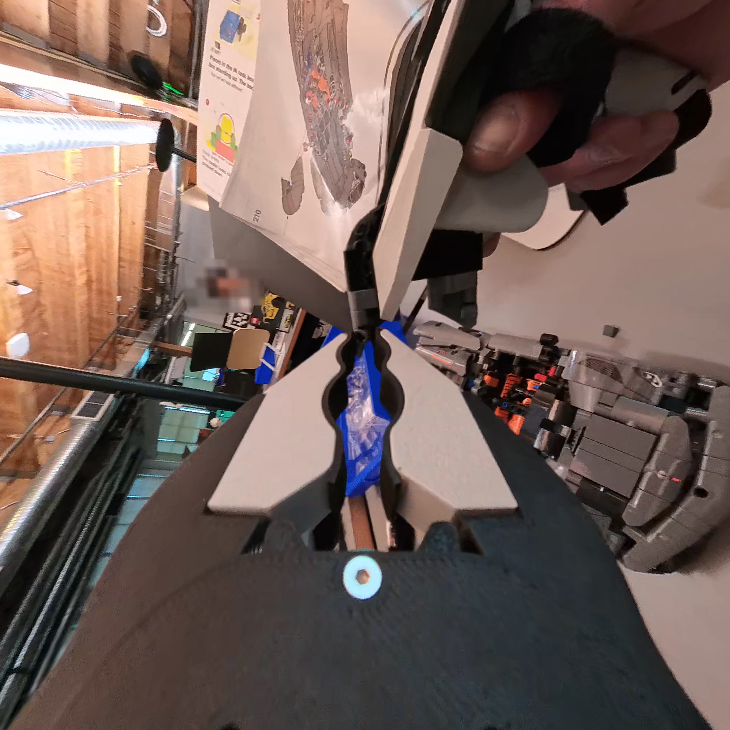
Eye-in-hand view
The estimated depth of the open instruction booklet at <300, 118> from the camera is 11.8 inches.
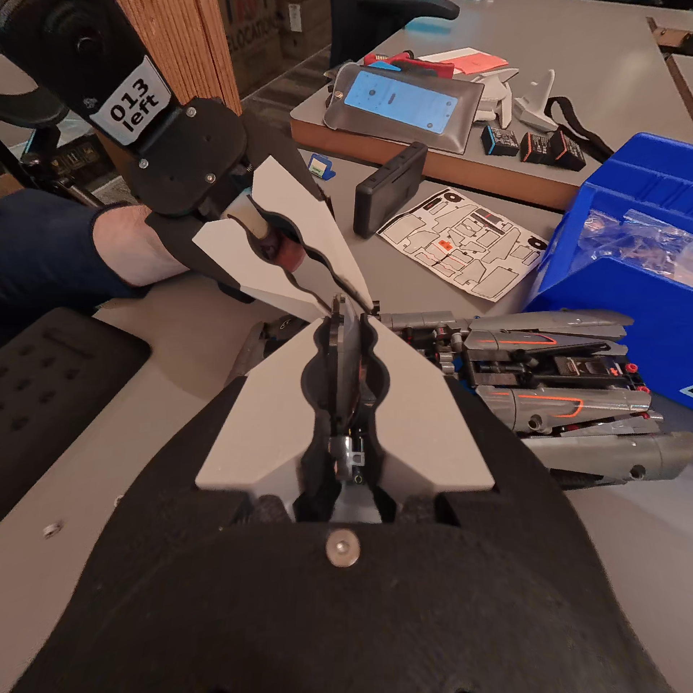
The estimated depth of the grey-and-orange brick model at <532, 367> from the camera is 7.3 inches.
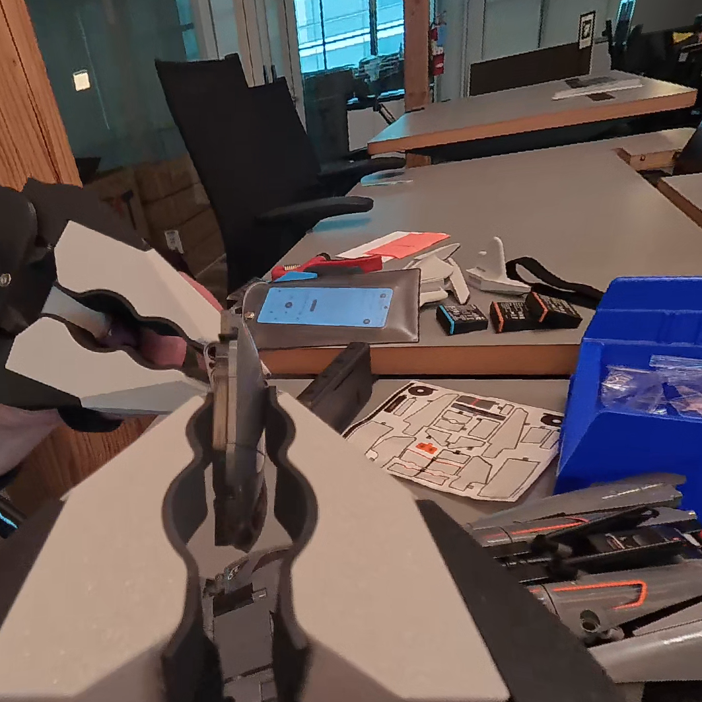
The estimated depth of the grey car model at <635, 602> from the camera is 9.6 inches.
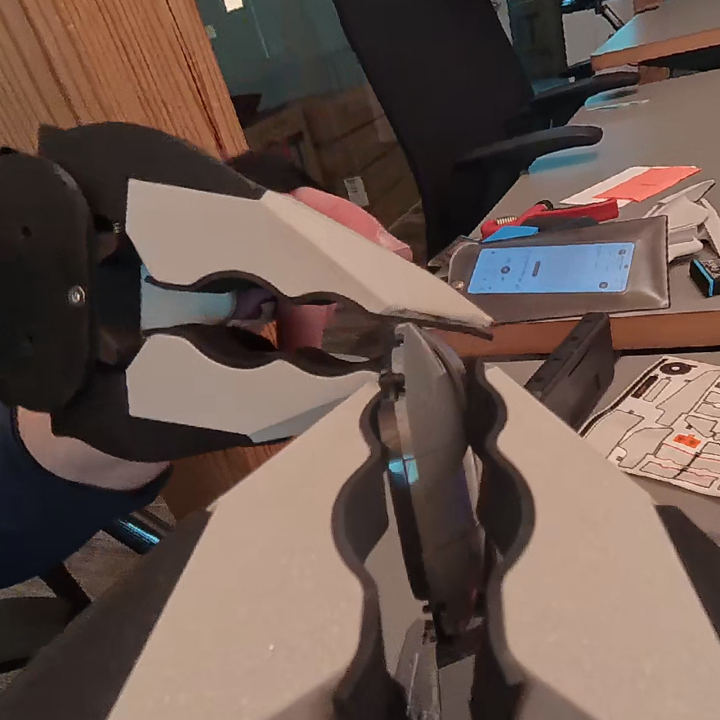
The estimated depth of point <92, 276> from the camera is 7.7 inches.
